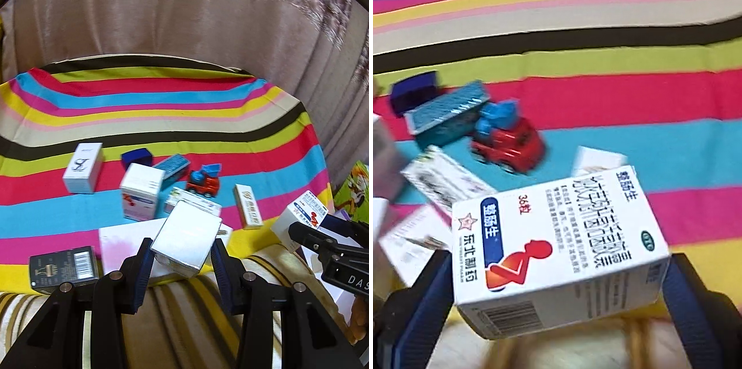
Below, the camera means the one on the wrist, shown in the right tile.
The estimated width of the white medicine box located at 555,259 is 65mm.
